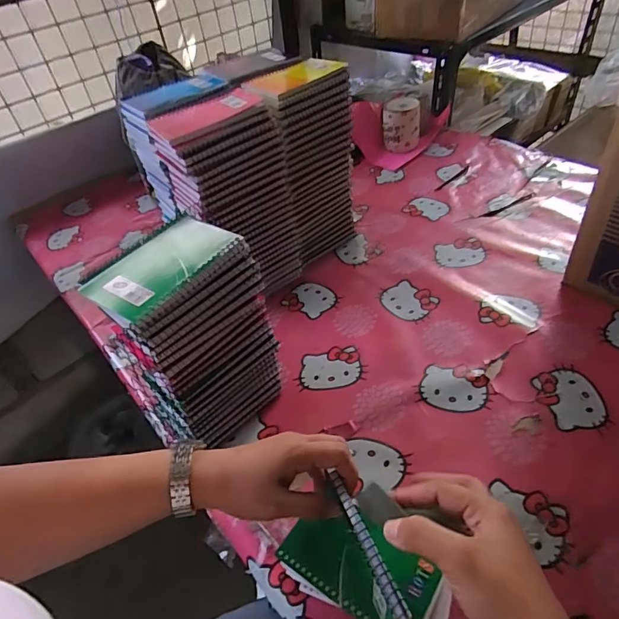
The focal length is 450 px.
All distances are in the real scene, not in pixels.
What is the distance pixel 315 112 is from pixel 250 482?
0.489 m

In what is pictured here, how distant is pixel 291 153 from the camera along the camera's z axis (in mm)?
625

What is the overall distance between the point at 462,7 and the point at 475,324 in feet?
2.366

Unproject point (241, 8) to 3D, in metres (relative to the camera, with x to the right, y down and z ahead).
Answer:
(-0.178, -0.790, 1.184)

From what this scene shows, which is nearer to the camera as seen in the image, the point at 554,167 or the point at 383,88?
the point at 554,167

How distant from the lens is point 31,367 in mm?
1133

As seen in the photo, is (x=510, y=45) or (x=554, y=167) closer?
(x=554, y=167)

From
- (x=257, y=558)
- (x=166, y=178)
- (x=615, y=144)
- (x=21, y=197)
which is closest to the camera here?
(x=257, y=558)

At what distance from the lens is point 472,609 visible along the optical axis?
27.0 centimetres

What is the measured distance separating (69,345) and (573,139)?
156.5cm

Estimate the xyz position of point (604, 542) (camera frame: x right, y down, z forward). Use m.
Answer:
(0.274, 0.216, 0.419)

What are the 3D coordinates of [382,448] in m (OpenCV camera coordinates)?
(0.083, 0.159, 0.517)

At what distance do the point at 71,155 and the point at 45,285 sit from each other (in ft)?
0.982

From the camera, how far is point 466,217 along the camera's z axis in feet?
2.676

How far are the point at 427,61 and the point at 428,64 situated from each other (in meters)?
0.030

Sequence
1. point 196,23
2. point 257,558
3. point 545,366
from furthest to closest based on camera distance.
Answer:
point 196,23, point 545,366, point 257,558

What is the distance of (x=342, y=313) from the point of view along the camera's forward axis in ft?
2.236

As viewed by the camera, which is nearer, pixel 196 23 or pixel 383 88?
pixel 196 23

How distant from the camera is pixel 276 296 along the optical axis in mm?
721

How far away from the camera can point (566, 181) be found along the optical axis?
848mm

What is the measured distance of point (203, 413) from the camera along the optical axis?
0.491m

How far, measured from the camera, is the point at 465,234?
782mm

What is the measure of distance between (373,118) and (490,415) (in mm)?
750
